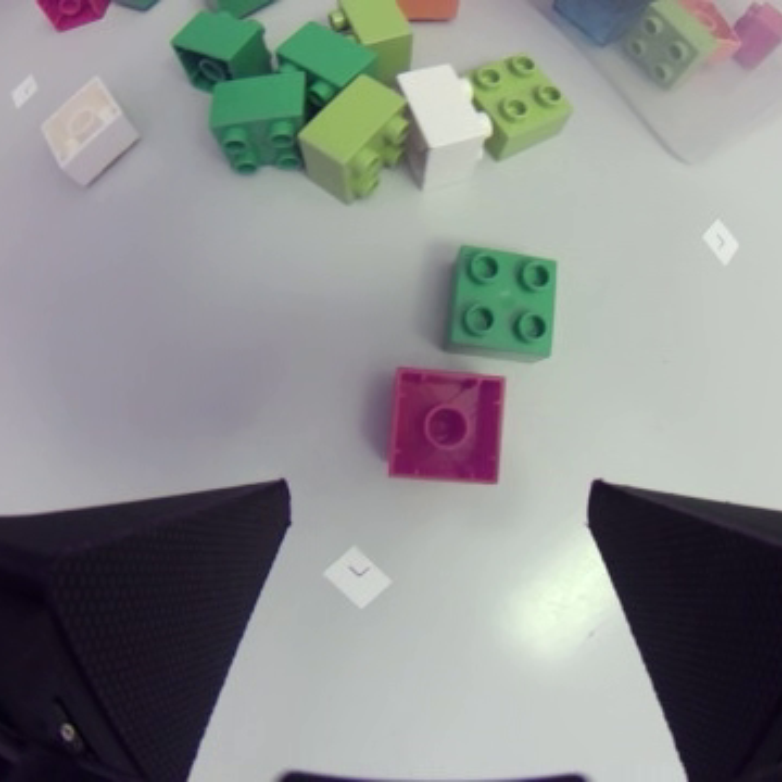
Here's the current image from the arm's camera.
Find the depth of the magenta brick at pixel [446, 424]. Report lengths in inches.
5.7 in

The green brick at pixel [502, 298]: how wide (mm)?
33 mm

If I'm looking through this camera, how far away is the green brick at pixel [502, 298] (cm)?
14.9 cm

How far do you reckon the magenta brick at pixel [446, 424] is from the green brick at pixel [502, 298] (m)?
0.042 m

